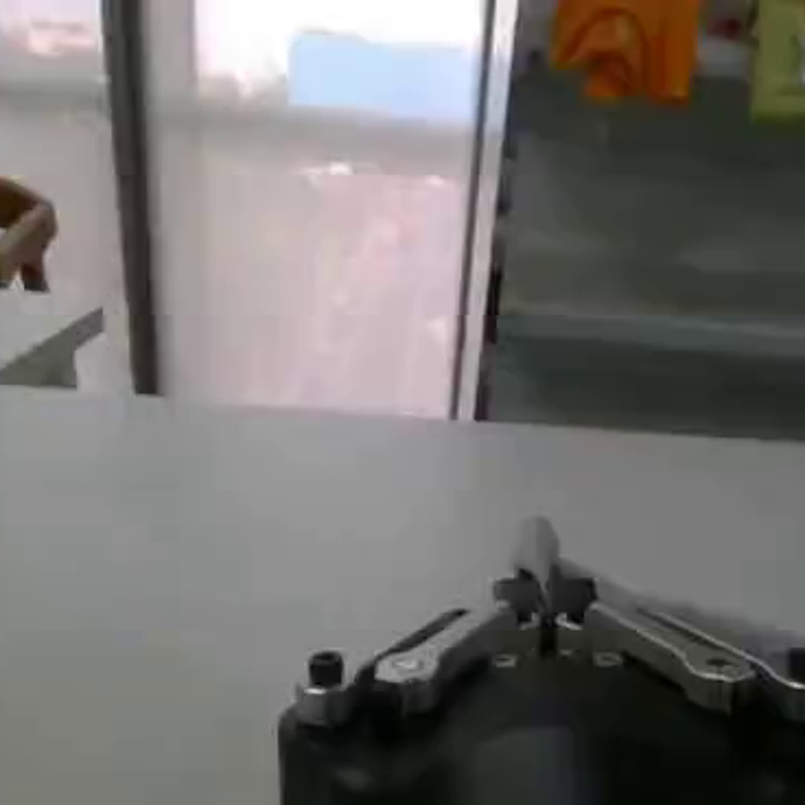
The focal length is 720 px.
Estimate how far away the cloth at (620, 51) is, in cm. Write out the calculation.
Physical size ≈ 17.7 cm
Edges: (552, 51), (694, 51)
Size in pixels = 694 - 552 = 142 px
Distance = focal length · physical size / size in pixels = 720 · 17.7 / 142 = 89.7 cm
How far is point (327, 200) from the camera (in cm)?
150.9
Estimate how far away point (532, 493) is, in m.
0.395
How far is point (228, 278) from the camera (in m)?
1.573
